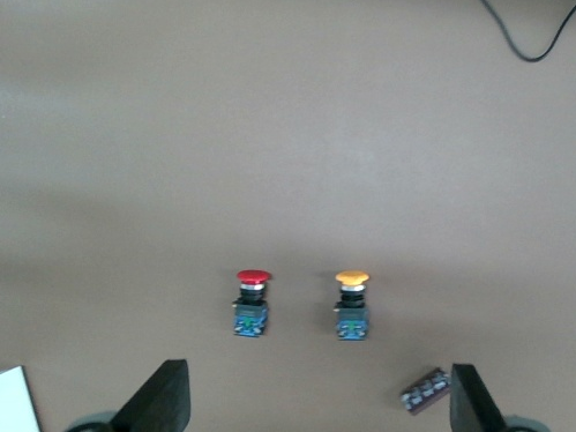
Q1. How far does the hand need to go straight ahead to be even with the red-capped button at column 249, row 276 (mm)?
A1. 385

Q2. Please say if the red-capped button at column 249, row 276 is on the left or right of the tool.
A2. left

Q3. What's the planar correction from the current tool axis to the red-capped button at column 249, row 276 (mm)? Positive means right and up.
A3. -114, -65

